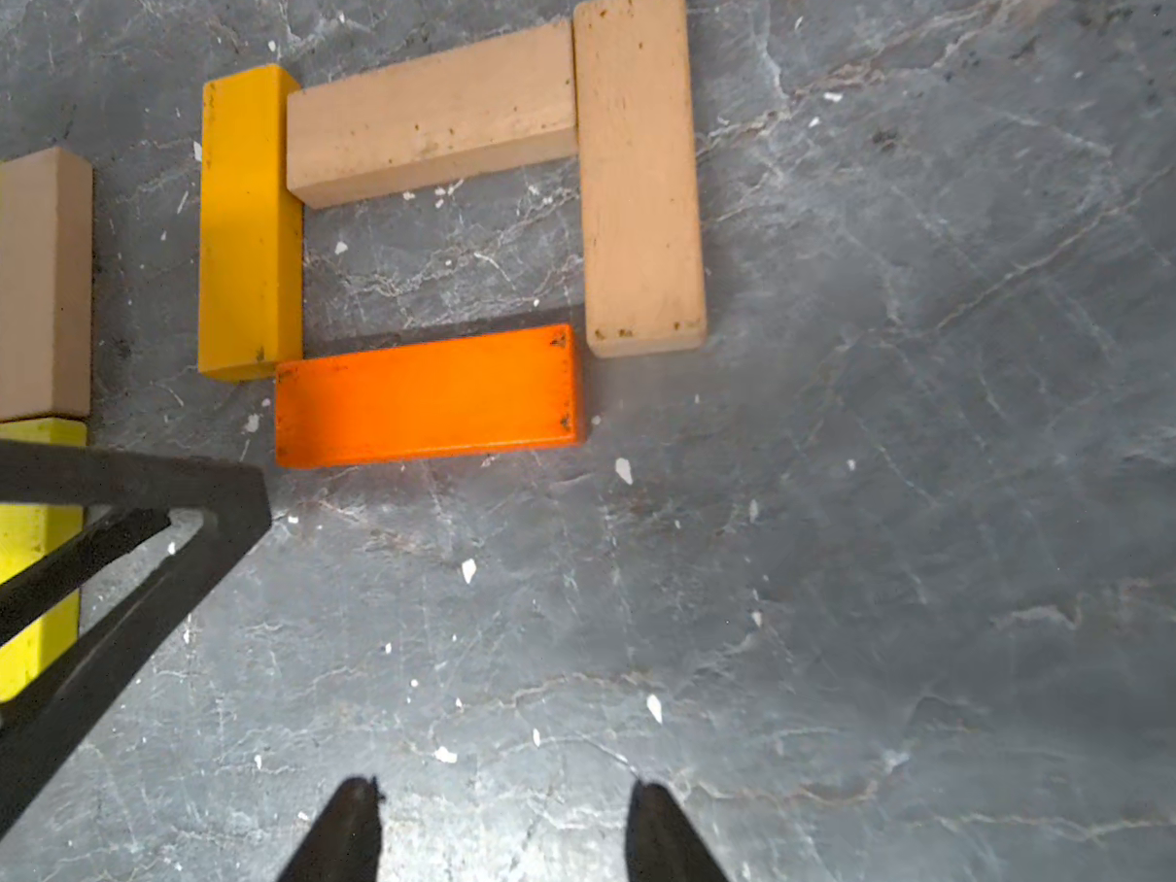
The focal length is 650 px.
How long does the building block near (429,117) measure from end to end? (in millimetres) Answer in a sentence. It's about 89mm long.
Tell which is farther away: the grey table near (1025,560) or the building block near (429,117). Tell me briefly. the building block
